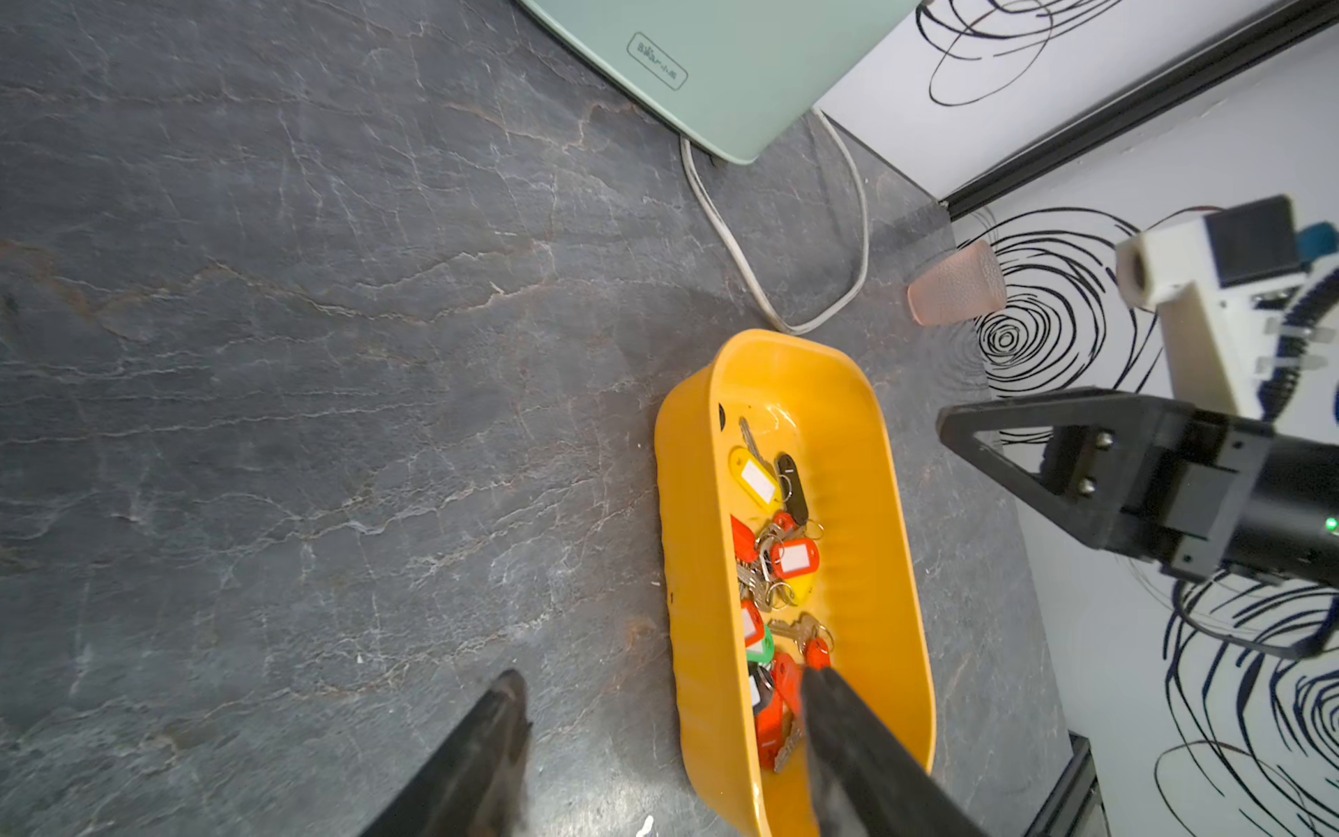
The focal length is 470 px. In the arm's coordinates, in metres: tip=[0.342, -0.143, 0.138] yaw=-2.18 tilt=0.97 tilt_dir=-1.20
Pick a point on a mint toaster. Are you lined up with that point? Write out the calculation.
Mint toaster: at (761, 73)
Spot straight below the gripper: (465, 628)
Error right in the picture ≈ 0.116 m
Error up in the picture ≈ 0.292 m
Picture right, in the arm's axes = (cos(yaw), sin(yaw)) = (cos(-2.18), sin(-2.18)) = (-0.572, -0.820)
Picture up, in the arm's axes = (-sin(yaw), cos(yaw)) = (0.820, -0.572)
Move = error right · picture right + error up · picture up = 0.116 · (-0.572, -0.820) + 0.292 · (0.820, -0.572) = (0.173, -0.262) m
New position = tip + move = (0.342, -0.143) + (0.173, -0.262) = (0.515, -0.405) m
Distance to move = √(0.173² + (-0.262)²) = 0.314 m
Lined up (within 0.02 m)? 0.314 ≥ 0.02, so no
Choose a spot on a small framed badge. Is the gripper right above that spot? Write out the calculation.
Small framed badge: at (657, 60)
Spot straight below the gripper: (465, 628)
Error right in the picture ≈ 0.063 m
Error up in the picture ≈ 0.294 m
Picture right, in the arm's axes = (cos(yaw), sin(yaw)) = (cos(-2.18), sin(-2.18)) = (-0.572, -0.820)
Picture up, in the arm's axes = (-sin(yaw), cos(yaw)) = (0.820, -0.572)
Move = error right · picture right + error up · picture up = 0.063 · (-0.572, -0.820) + 0.294 · (0.820, -0.572) = (0.205, -0.220) m
New position = tip + move = (0.342, -0.143) + (0.205, -0.220) = (0.547, -0.363) m
Distance to move = √(0.205² + (-0.220)²) = 0.301 m
Lined up (within 0.02 m)? 0.301 ≥ 0.02, so no
